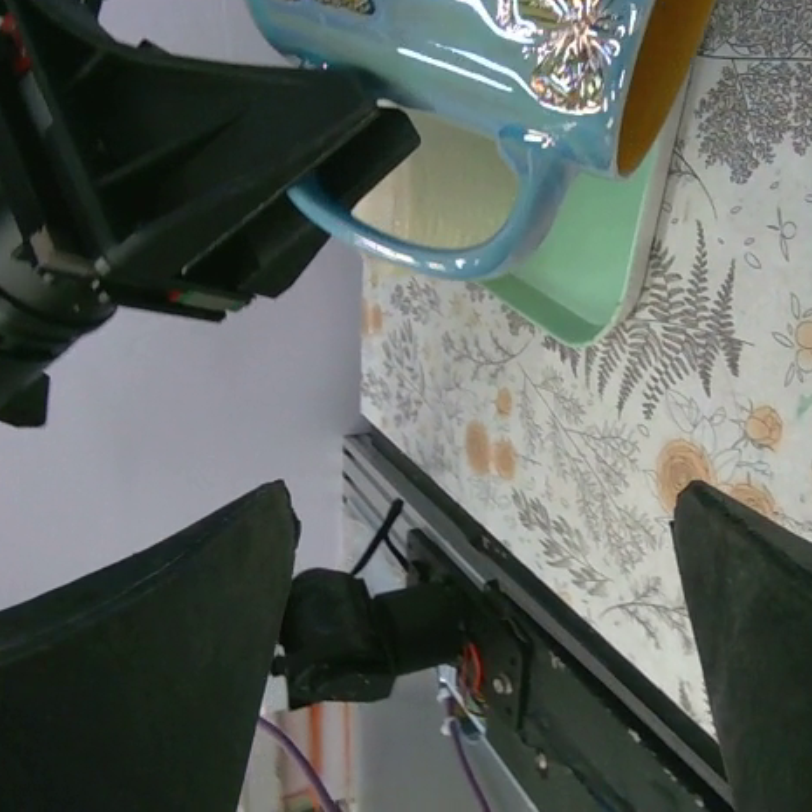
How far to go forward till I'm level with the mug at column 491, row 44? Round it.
Only counting the approach direction, the mug at column 491, row 44 is forward of the fingertip plane by 0.09 meters.
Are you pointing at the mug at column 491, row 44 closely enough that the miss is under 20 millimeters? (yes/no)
No
